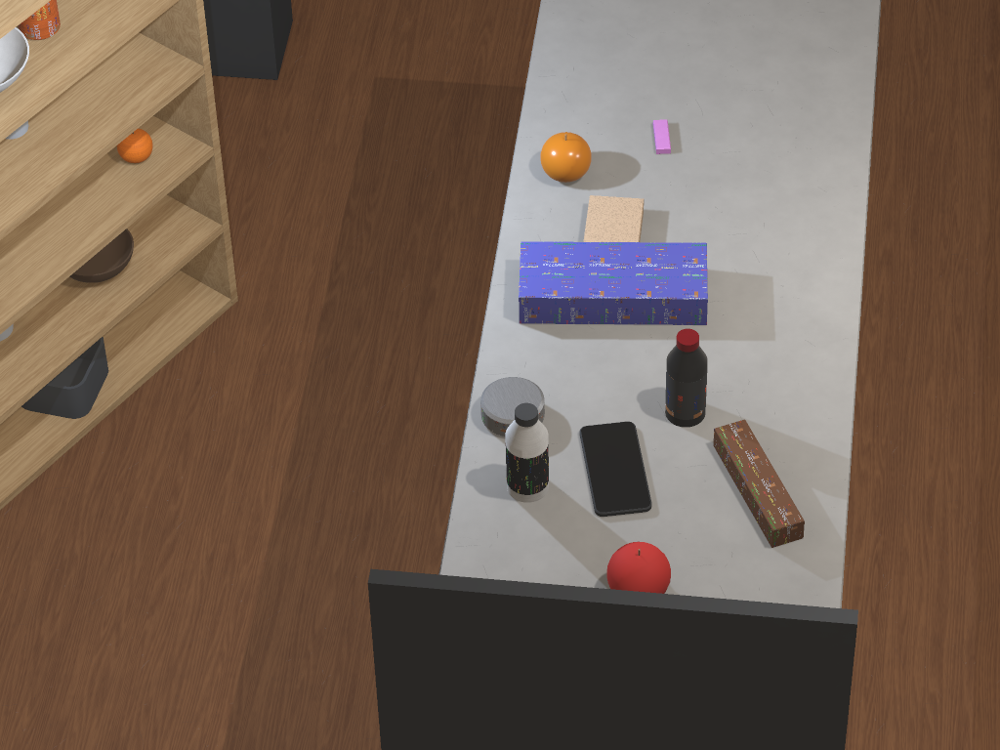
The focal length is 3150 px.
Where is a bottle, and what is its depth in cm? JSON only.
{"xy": [526, 455], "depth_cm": 404.0}
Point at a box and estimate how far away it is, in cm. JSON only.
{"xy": [759, 483], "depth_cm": 407.5}
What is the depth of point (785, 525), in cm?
402.5
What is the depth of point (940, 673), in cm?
501.9
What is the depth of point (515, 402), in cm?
418.1
